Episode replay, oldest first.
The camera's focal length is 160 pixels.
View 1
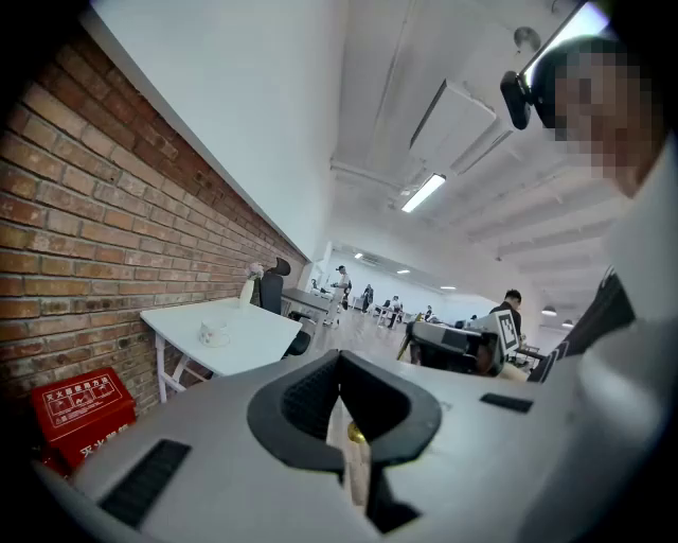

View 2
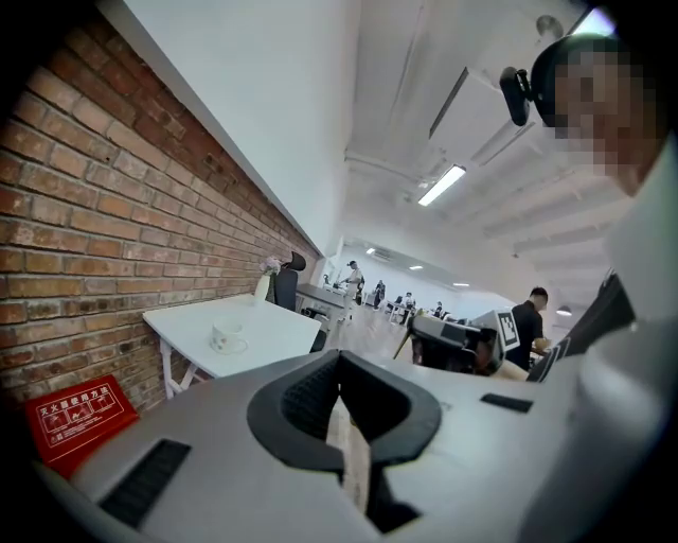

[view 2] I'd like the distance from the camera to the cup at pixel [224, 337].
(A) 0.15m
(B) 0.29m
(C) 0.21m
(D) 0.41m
D
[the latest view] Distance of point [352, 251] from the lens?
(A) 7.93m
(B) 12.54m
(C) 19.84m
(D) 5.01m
D
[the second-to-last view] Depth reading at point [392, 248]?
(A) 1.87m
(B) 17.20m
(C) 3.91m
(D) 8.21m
C
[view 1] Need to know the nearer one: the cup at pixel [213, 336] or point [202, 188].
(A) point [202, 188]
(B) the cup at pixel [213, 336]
B
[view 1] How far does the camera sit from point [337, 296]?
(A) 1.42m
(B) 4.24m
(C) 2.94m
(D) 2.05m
B
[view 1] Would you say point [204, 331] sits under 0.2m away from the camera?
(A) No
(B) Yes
A
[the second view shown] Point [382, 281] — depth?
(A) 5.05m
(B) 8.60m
A
